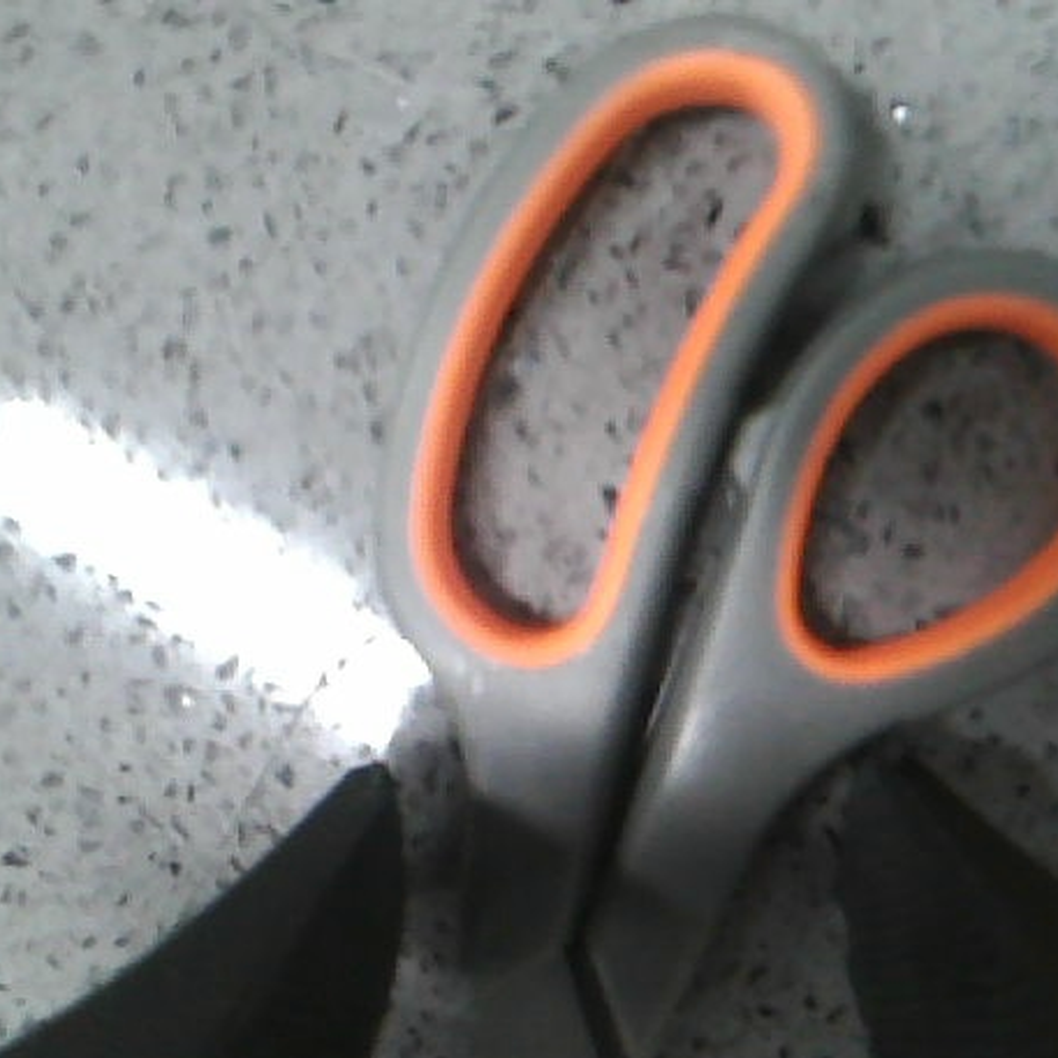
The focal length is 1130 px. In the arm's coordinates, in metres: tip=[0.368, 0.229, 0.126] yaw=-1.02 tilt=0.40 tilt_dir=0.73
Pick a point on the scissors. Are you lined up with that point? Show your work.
Scissors: pixel (577, 767)
Going straight down, the gripper lands at: (640, 833)
Gap right in the image ≈ -0.006 m
Gap up in the image ≈ 0.007 m
Image right, in the arm's axes = (cos(yaw), sin(yaw)) = (cos(-1.02), sin(-1.02)) = (0.523, -0.852)
Image up, in the arm's axes = (-sin(yaw), cos(yaw)) = (0.852, 0.523)
Move = gap right × image right + gap up × image up = -0.006 × (0.523, -0.852) + 0.007 × (0.852, 0.523) = (0.003, 0.009) m
New position = tip + move = (0.368, 0.229) + (0.003, 0.009) = (0.371, 0.238) m
Distance to move = √(0.003² + 0.009²) = 0.009 m
Lined up (within 0.02 m)? 0.009 < 0.02, so yes
